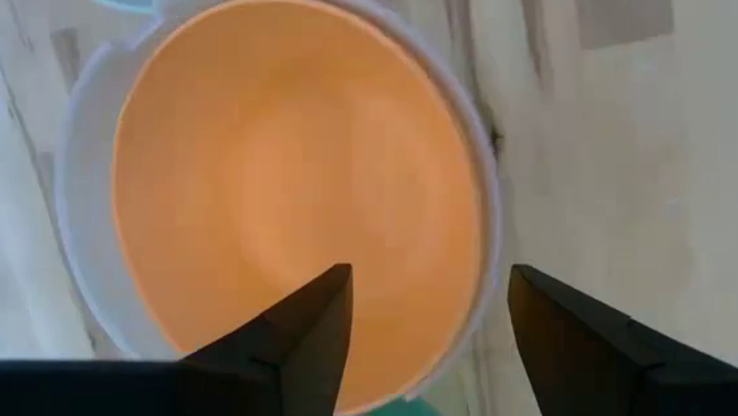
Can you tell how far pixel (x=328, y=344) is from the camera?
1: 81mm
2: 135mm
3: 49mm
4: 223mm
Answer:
1
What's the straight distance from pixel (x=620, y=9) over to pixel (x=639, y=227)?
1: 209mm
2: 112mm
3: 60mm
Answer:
2
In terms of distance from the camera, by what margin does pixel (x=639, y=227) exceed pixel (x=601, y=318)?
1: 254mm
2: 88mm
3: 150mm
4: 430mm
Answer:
3
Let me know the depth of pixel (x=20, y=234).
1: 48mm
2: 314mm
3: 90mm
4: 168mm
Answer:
2
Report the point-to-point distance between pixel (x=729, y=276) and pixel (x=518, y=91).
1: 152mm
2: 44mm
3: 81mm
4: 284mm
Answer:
1
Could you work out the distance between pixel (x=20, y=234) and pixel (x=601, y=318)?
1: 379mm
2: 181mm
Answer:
1
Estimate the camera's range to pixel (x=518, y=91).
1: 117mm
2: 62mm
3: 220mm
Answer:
3
